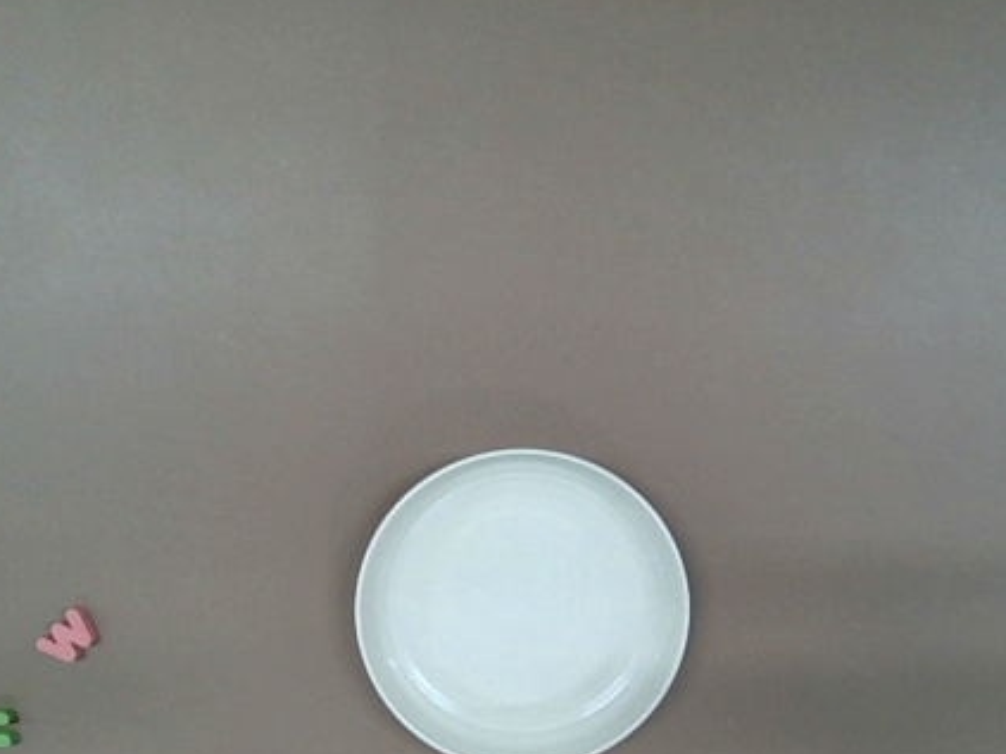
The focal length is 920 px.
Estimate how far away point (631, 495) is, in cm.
53.7
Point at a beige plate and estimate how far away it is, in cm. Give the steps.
Location: (519, 607)
Endpoints: (355, 611), (688, 611)
Size in the image = 688 - 355 = 333 px
Physical size ≈ 19.9 cm
Depth = focal length * physical size / size in the image = 920 * 19.9 / 333 = 55.0 cm
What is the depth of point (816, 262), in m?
0.538
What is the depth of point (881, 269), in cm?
53.8
